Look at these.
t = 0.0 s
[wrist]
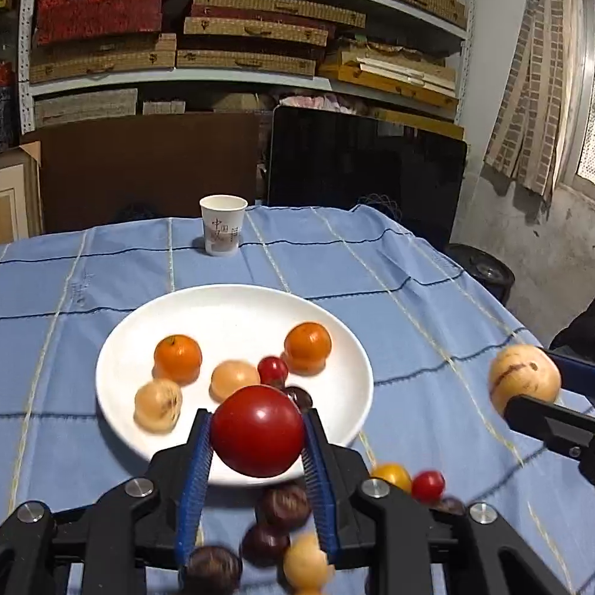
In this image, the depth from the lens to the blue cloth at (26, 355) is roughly 13.9 inches.
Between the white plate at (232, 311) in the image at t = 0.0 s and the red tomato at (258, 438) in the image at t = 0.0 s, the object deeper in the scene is the white plate.
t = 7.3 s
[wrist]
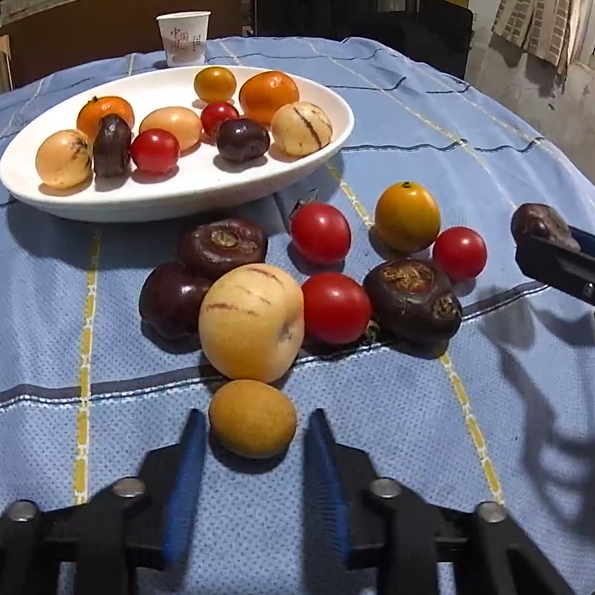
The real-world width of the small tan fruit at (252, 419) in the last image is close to 1.1 inches.
